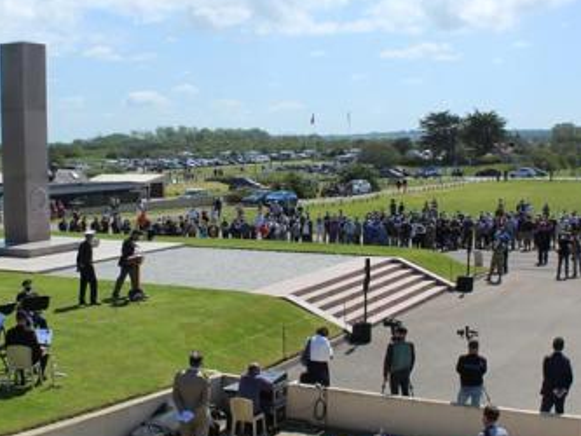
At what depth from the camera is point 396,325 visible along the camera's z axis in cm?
1334

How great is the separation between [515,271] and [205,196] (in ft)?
115

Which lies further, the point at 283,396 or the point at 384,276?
the point at 384,276

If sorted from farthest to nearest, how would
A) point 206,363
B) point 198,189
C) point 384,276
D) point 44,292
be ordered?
point 198,189, point 384,276, point 44,292, point 206,363

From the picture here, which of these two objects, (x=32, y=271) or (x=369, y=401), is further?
(x=32, y=271)

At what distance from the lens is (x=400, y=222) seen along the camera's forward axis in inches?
1293

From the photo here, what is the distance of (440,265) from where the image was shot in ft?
87.6

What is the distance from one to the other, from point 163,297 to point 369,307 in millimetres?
5022

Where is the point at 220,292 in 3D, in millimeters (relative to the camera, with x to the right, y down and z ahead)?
(-1623, 1716, 20265)

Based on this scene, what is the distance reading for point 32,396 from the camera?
12361 millimetres

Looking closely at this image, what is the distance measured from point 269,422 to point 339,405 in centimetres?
105

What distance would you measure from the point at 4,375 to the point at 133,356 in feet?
7.69

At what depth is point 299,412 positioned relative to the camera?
1320 centimetres

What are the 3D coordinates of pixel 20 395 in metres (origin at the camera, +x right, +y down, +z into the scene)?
(-3.85, 2.52, 12.41)

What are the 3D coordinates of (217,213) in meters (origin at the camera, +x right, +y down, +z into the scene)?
(-3.68, -0.22, 43.70)

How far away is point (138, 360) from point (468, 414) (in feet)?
18.4

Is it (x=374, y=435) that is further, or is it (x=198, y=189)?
(x=198, y=189)

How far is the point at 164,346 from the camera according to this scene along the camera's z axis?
15.6m

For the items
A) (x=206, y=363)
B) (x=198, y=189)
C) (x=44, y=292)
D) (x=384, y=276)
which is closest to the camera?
(x=206, y=363)

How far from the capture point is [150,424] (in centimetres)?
1221

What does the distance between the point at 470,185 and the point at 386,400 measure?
58.1 meters

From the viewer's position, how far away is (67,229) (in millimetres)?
34962

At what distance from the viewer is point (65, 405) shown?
12.1 meters
